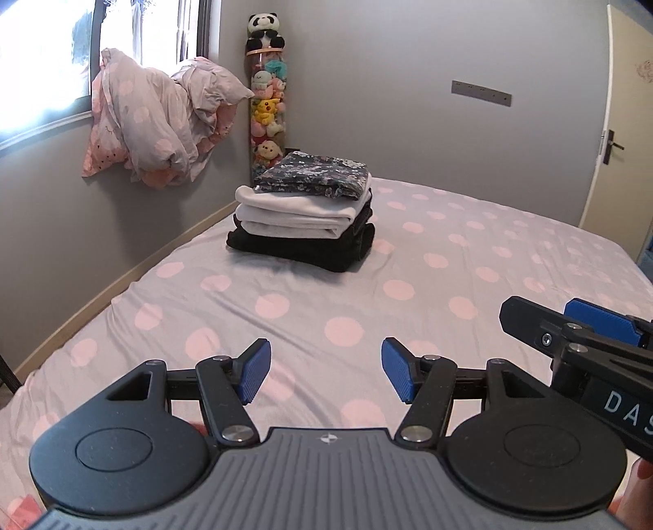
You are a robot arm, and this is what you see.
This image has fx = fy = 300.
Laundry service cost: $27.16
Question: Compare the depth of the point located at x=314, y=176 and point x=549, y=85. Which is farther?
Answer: Point x=549, y=85.

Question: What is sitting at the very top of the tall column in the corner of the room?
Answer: A panda plush toy

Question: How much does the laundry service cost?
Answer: The laundry service costs $27.16.

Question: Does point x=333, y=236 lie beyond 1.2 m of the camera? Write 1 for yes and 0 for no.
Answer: 0

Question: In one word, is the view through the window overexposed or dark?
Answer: Overexposed

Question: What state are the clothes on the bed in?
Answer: Folded and stacked

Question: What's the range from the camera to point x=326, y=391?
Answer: Around 0.443 m.

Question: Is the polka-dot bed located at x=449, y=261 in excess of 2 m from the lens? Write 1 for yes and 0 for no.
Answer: 0

